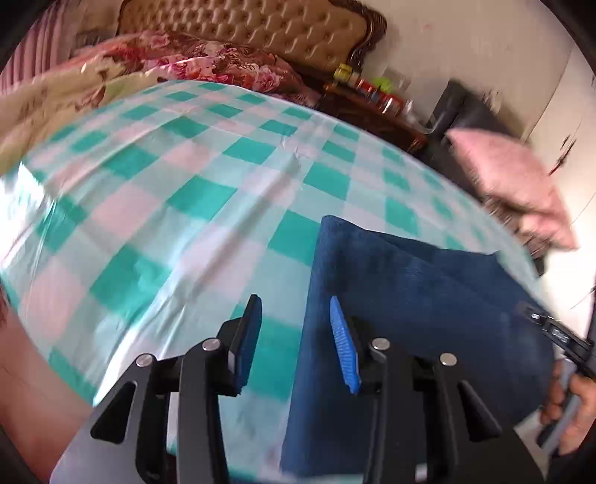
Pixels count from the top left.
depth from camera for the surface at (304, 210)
0.254 m
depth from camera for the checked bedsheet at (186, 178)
0.230 m
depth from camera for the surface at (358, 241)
0.217 m
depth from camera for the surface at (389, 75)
1.091 m
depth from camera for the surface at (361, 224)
0.270 m
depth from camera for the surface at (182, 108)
0.330 m
